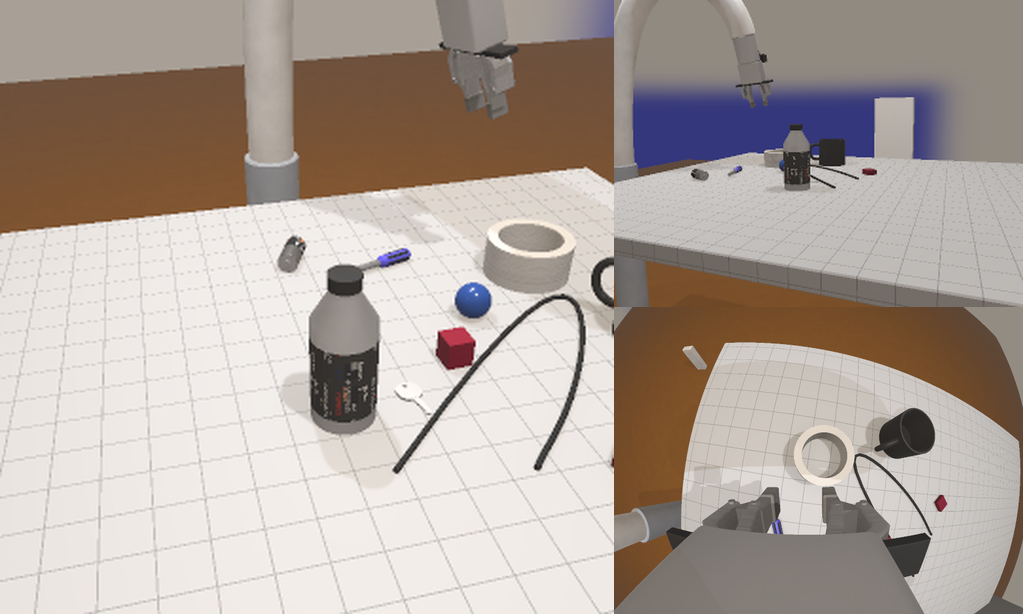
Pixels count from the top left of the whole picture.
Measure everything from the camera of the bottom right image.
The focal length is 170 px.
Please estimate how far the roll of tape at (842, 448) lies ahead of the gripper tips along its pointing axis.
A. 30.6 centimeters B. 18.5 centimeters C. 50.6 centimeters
B. 18.5 centimeters
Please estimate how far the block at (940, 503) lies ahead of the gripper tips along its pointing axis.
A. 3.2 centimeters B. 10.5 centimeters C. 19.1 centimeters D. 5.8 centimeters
C. 19.1 centimeters
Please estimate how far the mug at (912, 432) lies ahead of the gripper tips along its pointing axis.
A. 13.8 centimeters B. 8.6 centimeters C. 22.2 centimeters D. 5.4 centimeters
C. 22.2 centimeters
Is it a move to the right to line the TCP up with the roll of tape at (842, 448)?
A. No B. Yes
B. Yes
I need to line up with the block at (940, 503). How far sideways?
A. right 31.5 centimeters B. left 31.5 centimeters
A. right 31.5 centimeters
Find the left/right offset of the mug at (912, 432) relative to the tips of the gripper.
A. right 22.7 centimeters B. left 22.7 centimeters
A. right 22.7 centimeters
